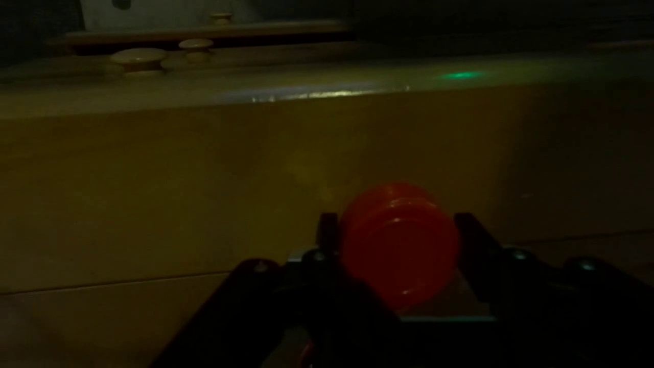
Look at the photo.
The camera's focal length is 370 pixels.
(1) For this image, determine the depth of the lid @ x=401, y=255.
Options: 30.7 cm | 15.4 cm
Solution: 15.4 cm
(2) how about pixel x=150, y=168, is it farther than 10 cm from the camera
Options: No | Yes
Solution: Yes
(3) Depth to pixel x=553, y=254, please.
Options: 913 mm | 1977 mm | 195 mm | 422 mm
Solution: 195 mm
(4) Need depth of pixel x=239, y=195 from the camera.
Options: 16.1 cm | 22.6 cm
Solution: 16.1 cm
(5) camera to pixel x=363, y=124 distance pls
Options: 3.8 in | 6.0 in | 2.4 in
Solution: 6.0 in
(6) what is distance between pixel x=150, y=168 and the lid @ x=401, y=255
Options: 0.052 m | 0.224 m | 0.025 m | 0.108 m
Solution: 0.108 m
